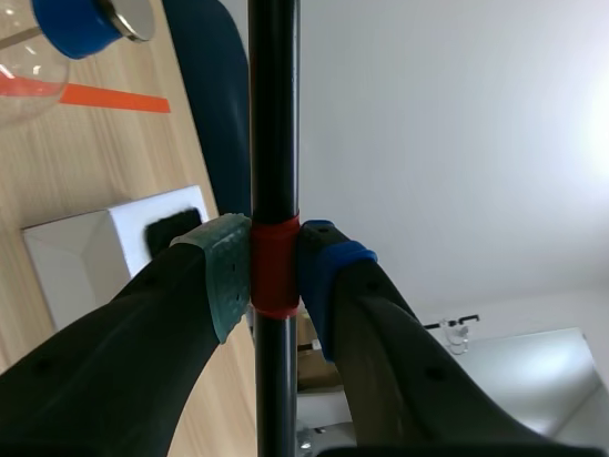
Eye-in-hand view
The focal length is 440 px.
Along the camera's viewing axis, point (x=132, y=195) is 0.47 m out.
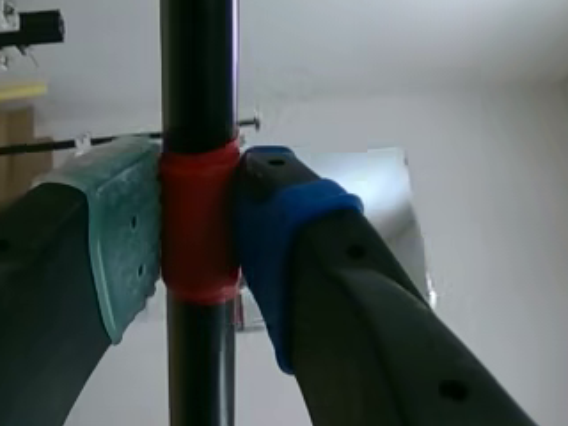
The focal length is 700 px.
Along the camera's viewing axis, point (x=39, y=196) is 0.10 m out.
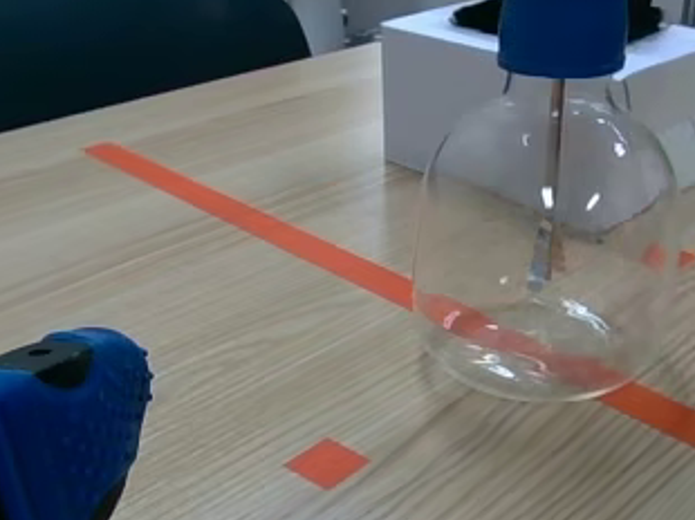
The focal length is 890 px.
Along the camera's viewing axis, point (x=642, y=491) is 0.26 m out.
